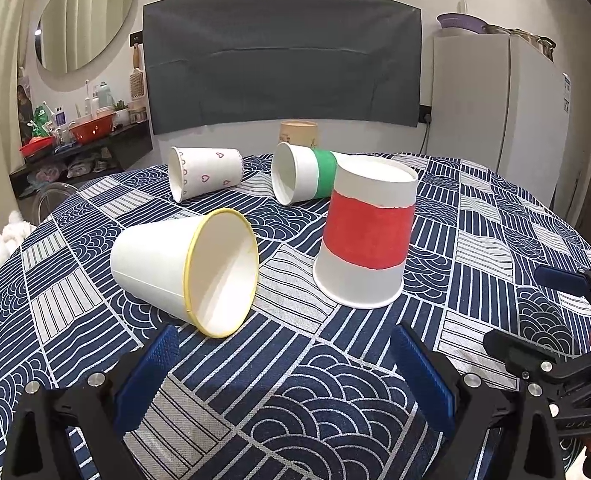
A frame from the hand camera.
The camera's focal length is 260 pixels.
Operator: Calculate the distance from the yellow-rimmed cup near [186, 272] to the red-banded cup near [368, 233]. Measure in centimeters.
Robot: 10.4
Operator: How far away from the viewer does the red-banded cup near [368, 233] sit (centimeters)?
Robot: 15.5
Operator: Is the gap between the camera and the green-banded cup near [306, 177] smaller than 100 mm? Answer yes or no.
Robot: no
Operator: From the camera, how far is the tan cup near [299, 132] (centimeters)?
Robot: 32.2
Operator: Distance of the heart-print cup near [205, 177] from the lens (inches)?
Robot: 12.1
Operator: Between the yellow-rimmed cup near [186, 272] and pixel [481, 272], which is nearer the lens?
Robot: yellow-rimmed cup near [186, 272]
